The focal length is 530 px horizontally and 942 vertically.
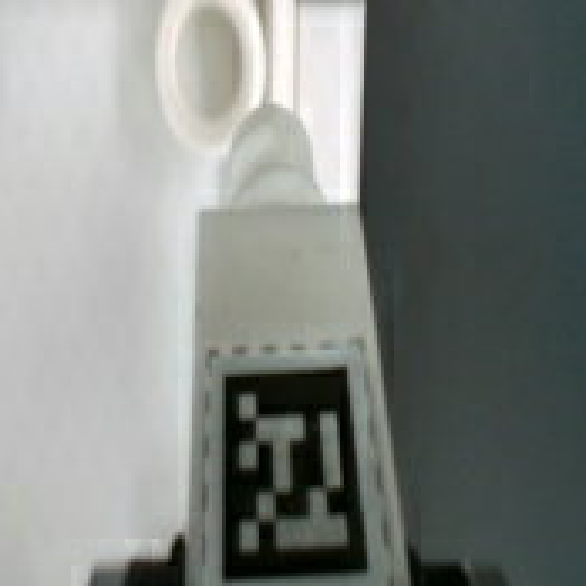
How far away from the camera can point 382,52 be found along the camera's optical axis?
0.646 ft

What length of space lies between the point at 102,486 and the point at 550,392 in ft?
0.61

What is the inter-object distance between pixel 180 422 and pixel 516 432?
5.60 inches

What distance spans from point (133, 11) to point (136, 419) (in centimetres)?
8.3

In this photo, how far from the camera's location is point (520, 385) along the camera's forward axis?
0.23m

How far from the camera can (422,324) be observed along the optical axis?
21.7cm

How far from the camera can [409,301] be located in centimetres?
21.4

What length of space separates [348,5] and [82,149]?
93 millimetres

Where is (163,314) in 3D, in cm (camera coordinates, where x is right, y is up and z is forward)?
(-4.8, -0.5, 19.5)

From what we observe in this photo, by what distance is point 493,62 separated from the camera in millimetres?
206

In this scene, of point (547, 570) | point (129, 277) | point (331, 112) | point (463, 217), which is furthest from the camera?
point (547, 570)

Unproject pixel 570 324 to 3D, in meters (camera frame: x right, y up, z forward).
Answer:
(0.116, -0.008, 0.230)

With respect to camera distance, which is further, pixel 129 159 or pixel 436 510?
pixel 436 510

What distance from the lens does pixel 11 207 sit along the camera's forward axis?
179 millimetres

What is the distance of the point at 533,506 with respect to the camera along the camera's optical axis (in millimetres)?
240

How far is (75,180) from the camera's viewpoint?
182 mm

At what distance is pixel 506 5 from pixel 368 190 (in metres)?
0.06

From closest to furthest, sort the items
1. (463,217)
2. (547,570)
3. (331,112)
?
(331,112) < (463,217) < (547,570)

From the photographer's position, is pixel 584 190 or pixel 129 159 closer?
pixel 129 159

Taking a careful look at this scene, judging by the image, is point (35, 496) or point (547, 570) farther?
point (547, 570)

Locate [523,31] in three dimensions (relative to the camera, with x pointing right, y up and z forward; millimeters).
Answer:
(86, 55, 206)

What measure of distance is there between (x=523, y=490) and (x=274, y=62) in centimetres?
15.7

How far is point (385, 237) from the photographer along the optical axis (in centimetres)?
20.8
